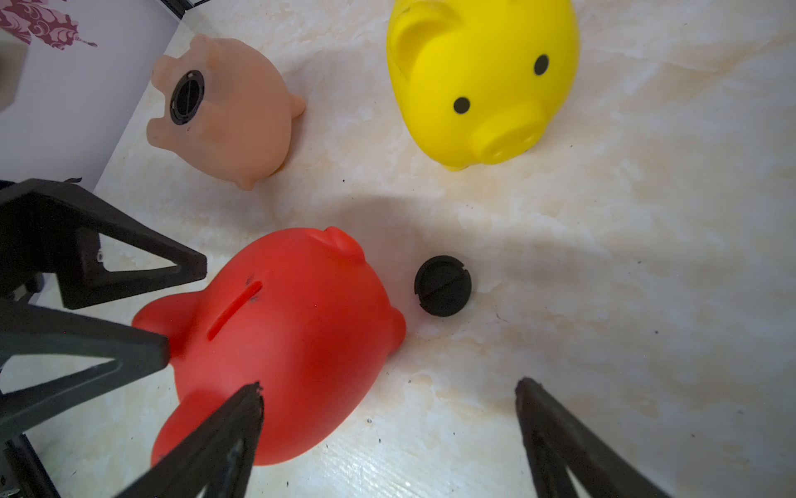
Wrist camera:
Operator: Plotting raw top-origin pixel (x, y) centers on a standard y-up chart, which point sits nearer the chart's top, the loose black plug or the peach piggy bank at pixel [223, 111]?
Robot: the loose black plug
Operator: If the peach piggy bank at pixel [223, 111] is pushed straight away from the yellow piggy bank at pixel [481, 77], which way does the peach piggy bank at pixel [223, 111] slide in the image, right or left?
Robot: left
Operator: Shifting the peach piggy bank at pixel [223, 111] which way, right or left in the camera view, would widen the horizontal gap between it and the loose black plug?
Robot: left
